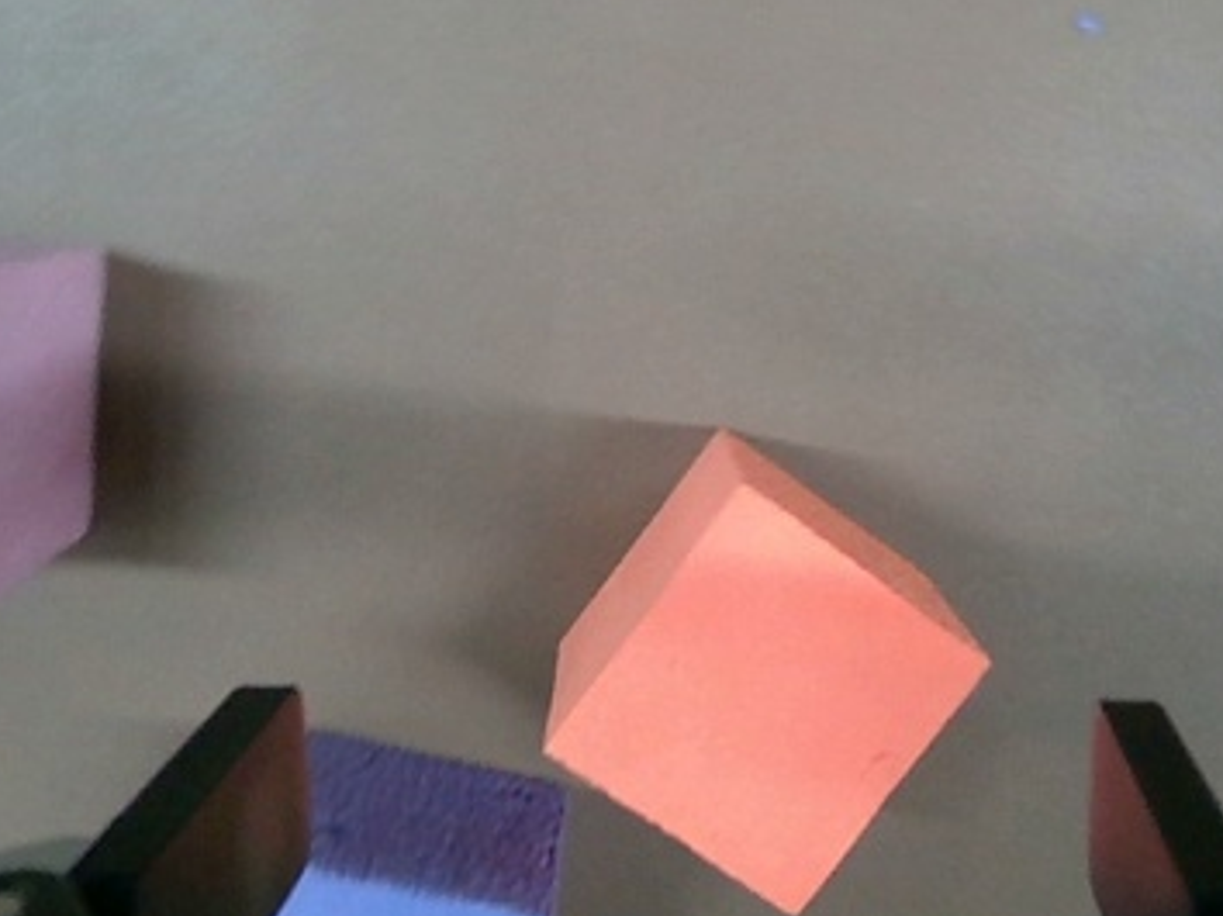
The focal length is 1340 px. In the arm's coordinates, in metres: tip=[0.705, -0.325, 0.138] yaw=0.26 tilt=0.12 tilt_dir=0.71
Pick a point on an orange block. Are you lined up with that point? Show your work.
Orange block: pixel (761, 665)
Spot straight below the gripper: (681, 587)
Offset right in the picture ≈ 0.015 m
Offset up in the picture ≈ -0.015 m
Picture right, in the arm's axes = (cos(yaw), sin(yaw)) = (cos(0.26), sin(0.26)) = (0.966, 0.257)
Picture up, in the arm's axes = (-sin(yaw), cos(yaw)) = (-0.257, 0.966)
Move = offset right × picture right + offset up × picture up = 0.015 × (0.966, 0.257) + (-0.015) × (-0.257, 0.966) = (0.018, -0.011) m
Goal = tip + move = (0.705, -0.325) + (0.018, -0.011) = (0.723, -0.336) m
Length of the move = √(0.018² + (-0.011)²) = 0.021 m
Lined up (within 0.02 m)? 0.021 ≥ 0.02, so no
